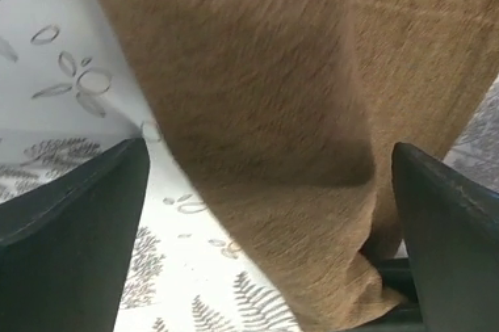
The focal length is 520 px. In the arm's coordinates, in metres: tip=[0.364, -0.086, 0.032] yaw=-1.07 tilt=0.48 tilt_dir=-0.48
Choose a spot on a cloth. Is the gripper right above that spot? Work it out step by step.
Cloth: at (284, 26)
Spot straight below the gripper: (267, 153)
Gap right in the picture: about 0.000 m
Gap up in the picture: about 0.046 m
Picture right, in the arm's axes = (cos(yaw), sin(yaw)) = (cos(-1.07), sin(-1.07)) = (0.480, -0.877)
Picture up, in the arm's axes = (-sin(yaw), cos(yaw)) = (0.877, 0.480)
Move = gap right * picture right + gap up * picture up = 0.000 * (0.480, -0.877) + 0.046 * (0.877, 0.480) = (0.040, 0.022) m
Goal = tip + move = (0.364, -0.086) + (0.040, 0.022) = (0.404, -0.064) m
Length of the move = sqrt(0.040^2 + 0.022^2) = 0.046 m
Lined up (within 0.02 m)? 0.046 >= 0.02, so no
